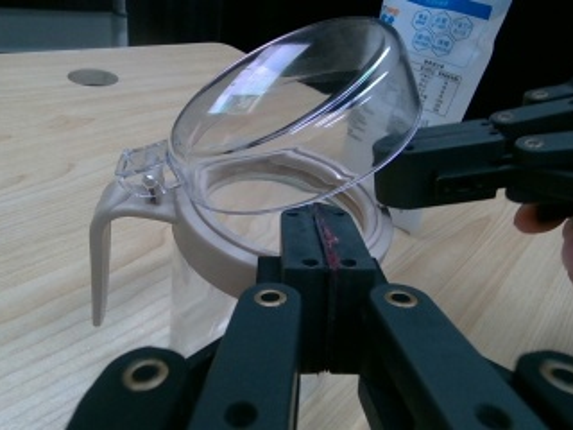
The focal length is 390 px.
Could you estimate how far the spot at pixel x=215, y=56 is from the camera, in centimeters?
54.8 centimeters
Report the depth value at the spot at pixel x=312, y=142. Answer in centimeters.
9.3 centimeters
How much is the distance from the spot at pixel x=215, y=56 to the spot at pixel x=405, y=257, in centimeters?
41.4 centimeters
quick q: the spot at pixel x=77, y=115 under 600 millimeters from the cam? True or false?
True
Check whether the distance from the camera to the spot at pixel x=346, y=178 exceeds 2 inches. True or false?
True
